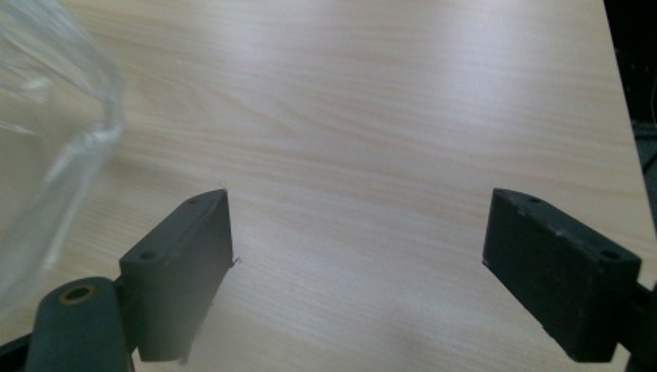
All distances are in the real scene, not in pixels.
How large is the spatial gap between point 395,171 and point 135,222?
142 millimetres

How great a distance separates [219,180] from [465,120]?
0.504ft

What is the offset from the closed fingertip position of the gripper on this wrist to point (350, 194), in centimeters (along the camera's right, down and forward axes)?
(0.4, -0.2, 7.1)

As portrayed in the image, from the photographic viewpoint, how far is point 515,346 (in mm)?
141

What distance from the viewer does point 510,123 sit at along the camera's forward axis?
210 mm

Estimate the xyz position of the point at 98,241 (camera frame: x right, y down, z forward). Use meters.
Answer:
(-0.116, 0.028, 0.169)

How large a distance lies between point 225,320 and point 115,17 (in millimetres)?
270

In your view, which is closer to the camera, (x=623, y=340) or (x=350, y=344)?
(x=623, y=340)

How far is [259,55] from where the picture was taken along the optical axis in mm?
248

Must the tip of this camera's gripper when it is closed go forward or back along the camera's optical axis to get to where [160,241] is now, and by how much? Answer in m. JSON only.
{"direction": "back", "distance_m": 0.041}

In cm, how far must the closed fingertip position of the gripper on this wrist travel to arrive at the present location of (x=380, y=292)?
6.1

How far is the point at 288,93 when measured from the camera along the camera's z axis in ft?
0.74

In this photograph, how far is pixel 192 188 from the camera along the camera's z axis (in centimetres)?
18.6

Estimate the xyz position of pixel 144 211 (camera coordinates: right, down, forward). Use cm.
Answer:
(-9.7, 1.4, 17.8)

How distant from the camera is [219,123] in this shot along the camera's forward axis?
0.21m

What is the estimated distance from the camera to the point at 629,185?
0.18 metres

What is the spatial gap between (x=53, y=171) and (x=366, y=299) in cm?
19.0

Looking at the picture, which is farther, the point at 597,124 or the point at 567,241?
the point at 597,124

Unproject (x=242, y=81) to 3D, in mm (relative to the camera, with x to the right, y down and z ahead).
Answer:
(-59, -72, 232)

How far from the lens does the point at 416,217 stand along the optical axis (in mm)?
175

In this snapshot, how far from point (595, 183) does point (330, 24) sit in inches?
8.33

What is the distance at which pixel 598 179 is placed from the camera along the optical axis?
18.6 centimetres

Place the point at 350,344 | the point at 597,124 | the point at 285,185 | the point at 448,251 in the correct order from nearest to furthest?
the point at 350,344
the point at 448,251
the point at 285,185
the point at 597,124

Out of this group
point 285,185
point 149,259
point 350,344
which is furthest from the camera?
point 285,185

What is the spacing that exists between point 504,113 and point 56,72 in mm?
309

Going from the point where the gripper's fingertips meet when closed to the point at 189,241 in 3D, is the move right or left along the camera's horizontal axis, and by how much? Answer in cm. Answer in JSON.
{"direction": "left", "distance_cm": 4.0}

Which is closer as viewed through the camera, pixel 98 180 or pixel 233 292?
pixel 233 292
